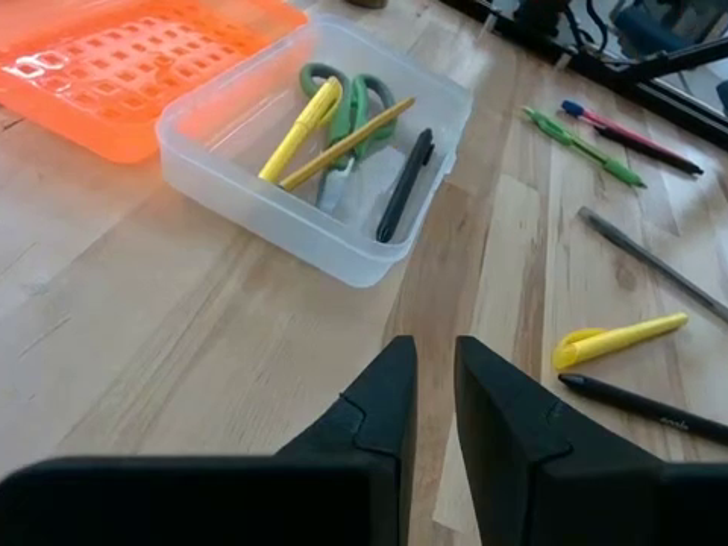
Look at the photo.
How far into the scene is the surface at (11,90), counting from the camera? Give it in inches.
approximately 9.6 in
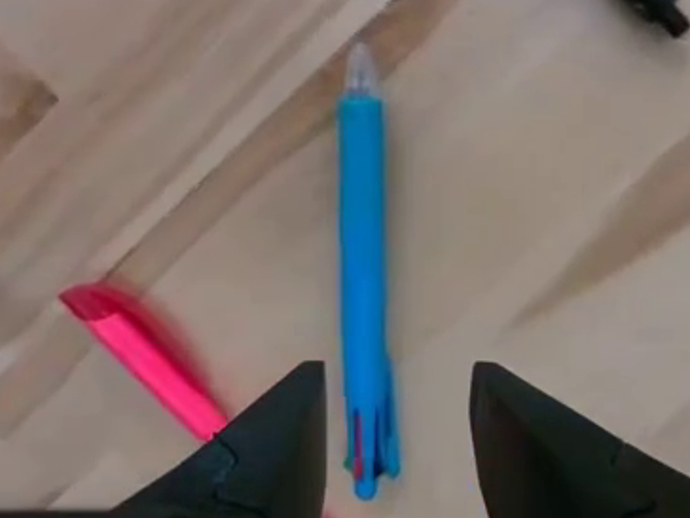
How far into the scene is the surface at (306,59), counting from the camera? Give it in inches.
approximately 7.2 in
